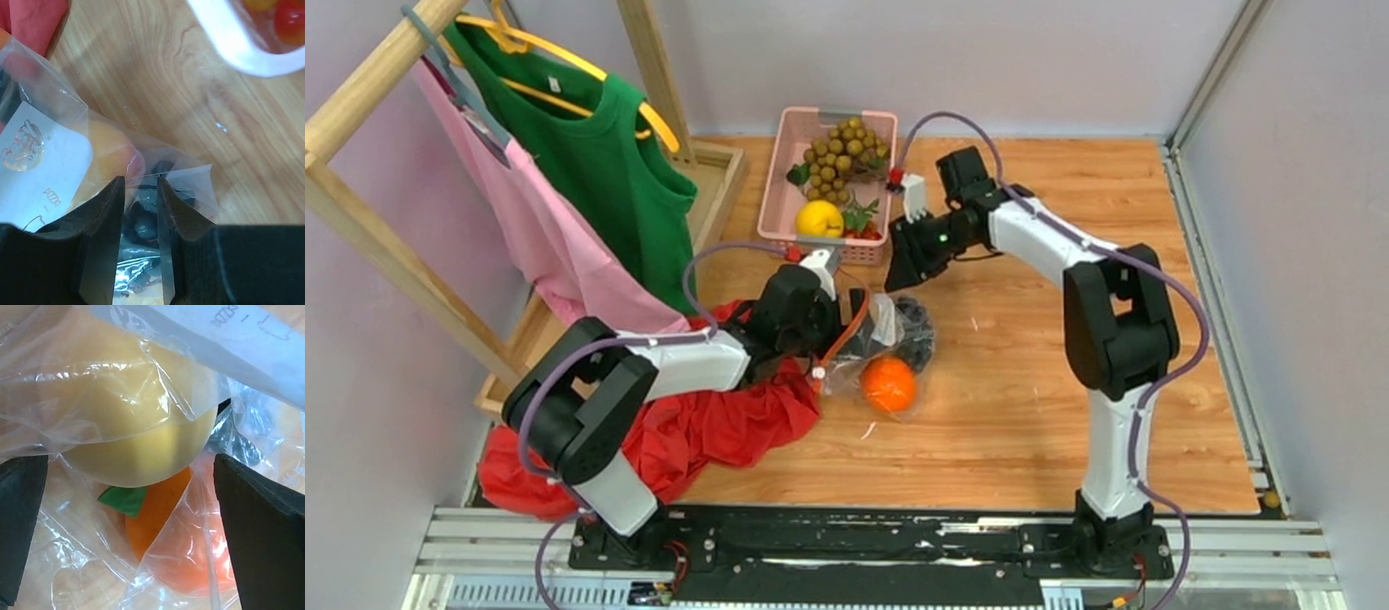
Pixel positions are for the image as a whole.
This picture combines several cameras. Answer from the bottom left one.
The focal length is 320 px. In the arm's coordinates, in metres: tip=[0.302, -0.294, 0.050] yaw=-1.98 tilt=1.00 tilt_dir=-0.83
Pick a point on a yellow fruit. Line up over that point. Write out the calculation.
Yellow fruit: pixel (134, 424)
Where the gripper would land: (129, 457)
Gap right in the picture: about -0.008 m
Gap up in the picture: about 0.016 m
Picture right, in the arm's axes = (cos(yaw), sin(yaw)) = (cos(-1.98), sin(-1.98)) = (-0.398, -0.917)
Picture up, in the arm's axes = (-sin(yaw), cos(yaw)) = (0.917, -0.398)
Move = gap right * picture right + gap up * picture up = -0.008 * (-0.398, -0.917) + 0.016 * (0.917, -0.398) = (0.018, 0.001) m
Goal = tip + move = (0.302, -0.294) + (0.018, 0.001) = (0.320, -0.293) m
Distance to move = sqrt(0.018^2 + 0.001^2) = 0.018 m
Lined up to begin with (within 0.02 m)? 0.018 < 0.02, so yes
